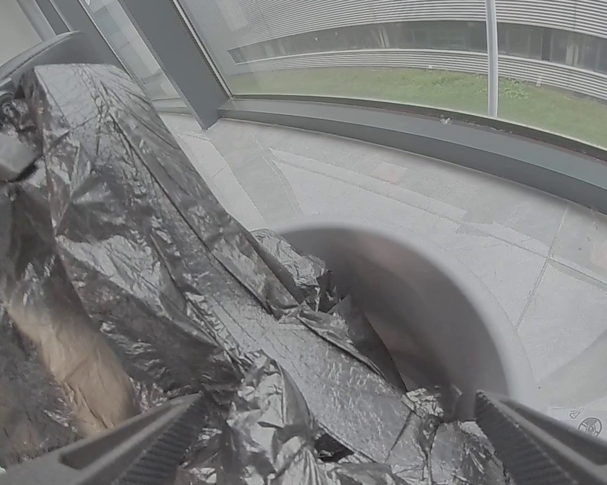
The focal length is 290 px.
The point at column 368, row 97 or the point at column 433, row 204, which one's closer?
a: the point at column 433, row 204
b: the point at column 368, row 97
a: the point at column 433, row 204
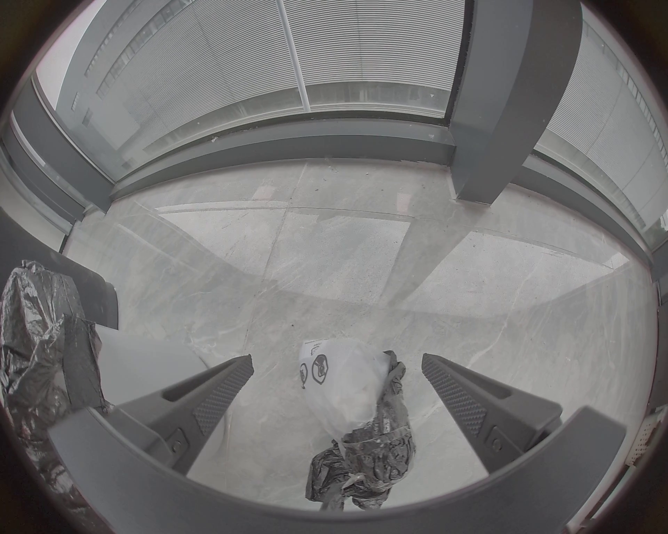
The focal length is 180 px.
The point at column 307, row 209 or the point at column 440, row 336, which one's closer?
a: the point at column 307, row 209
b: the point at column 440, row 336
b: the point at column 440, row 336
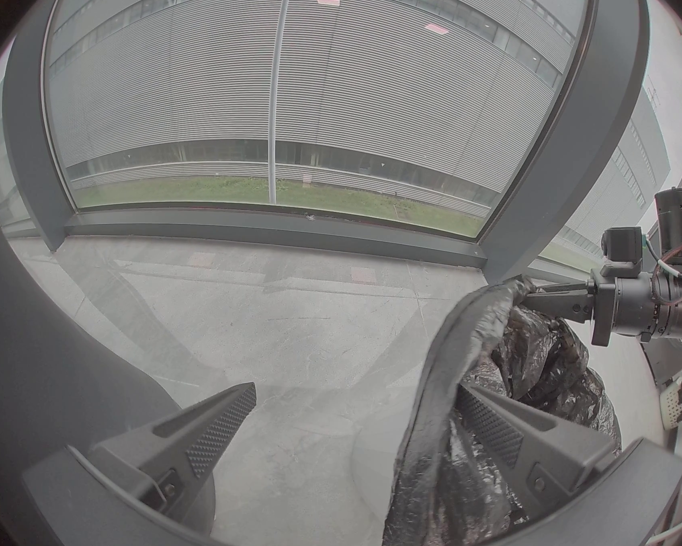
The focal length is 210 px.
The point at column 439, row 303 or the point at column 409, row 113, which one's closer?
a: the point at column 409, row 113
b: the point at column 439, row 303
a: the point at column 409, row 113
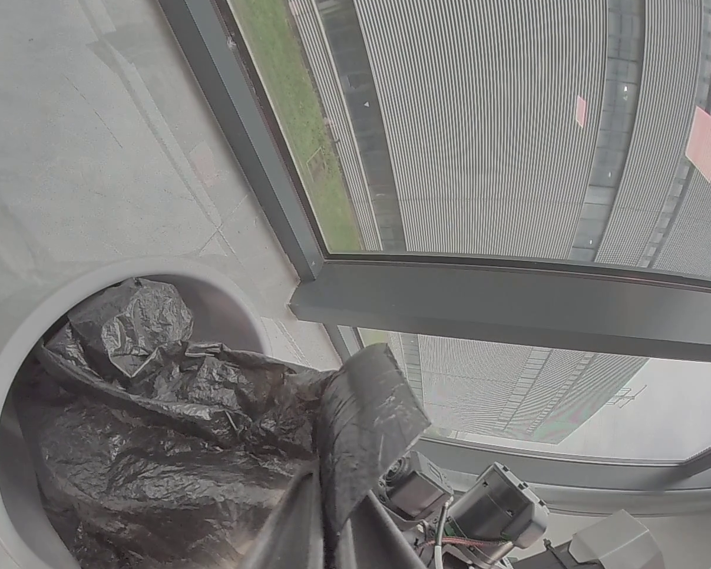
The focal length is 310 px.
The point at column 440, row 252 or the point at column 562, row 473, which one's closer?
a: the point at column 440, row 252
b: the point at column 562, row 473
a: the point at column 440, row 252
